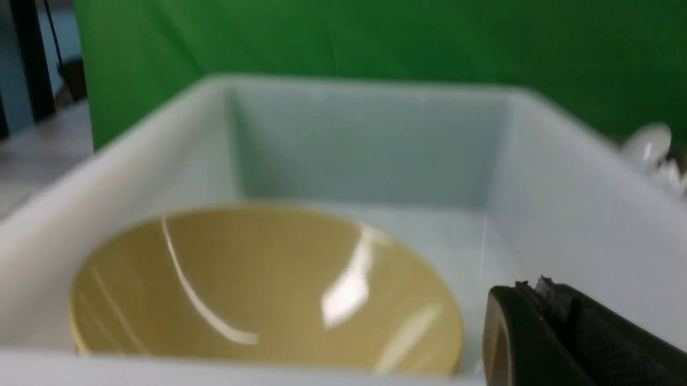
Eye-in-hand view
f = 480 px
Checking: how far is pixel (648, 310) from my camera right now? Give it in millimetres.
About 319 millimetres.

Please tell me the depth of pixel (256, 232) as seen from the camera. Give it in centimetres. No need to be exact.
About 36 centimetres.

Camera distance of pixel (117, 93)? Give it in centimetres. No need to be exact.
About 67 centimetres.

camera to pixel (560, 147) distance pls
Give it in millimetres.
About 458 millimetres.

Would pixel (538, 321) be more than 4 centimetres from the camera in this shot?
Yep.

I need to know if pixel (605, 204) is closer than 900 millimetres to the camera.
Yep.

